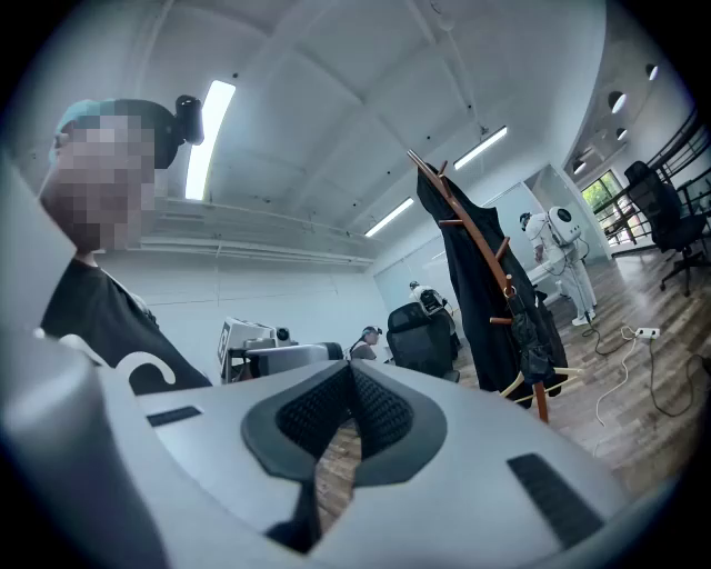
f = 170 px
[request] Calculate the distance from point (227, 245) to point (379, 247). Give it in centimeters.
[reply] about 375.1 centimeters
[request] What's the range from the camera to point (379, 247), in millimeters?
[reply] about 4790 millimeters
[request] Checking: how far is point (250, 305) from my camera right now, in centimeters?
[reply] about 259.8 centimeters
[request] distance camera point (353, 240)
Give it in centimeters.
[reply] about 447.4 centimeters
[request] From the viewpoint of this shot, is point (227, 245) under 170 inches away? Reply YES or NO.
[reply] YES
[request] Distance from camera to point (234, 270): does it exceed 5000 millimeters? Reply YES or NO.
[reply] NO
